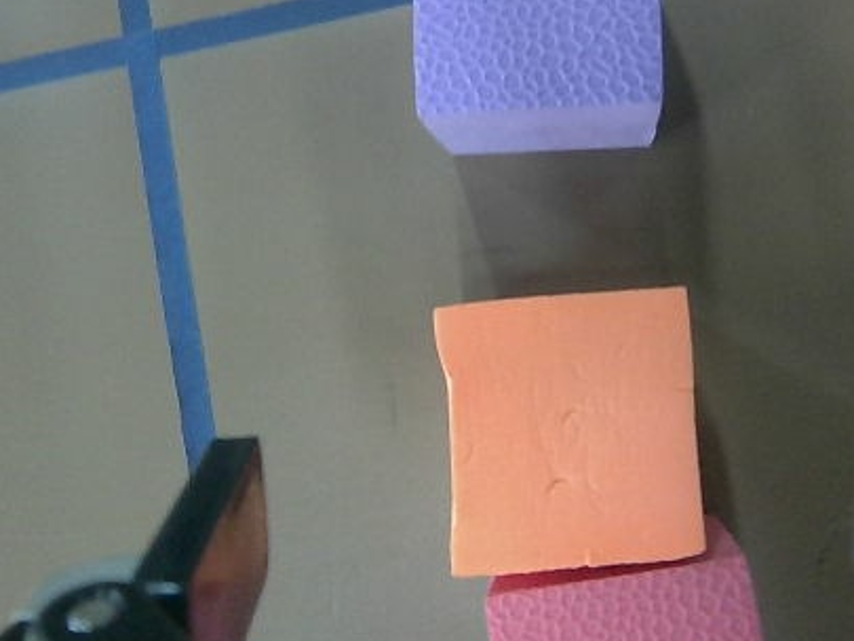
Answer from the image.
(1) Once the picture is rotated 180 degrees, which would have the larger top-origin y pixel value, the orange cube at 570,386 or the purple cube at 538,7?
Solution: The purple cube
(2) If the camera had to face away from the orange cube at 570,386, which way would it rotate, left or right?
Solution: Left
